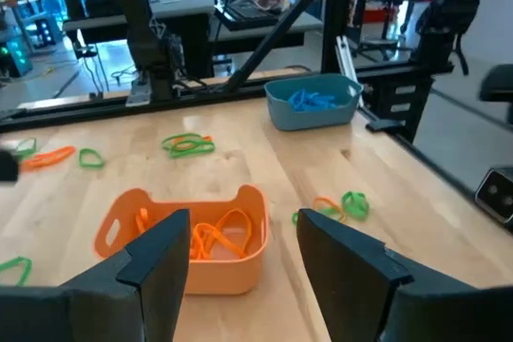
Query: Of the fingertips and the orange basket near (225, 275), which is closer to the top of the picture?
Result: The fingertips.
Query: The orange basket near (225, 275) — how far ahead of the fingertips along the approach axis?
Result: About 111 millimeters.
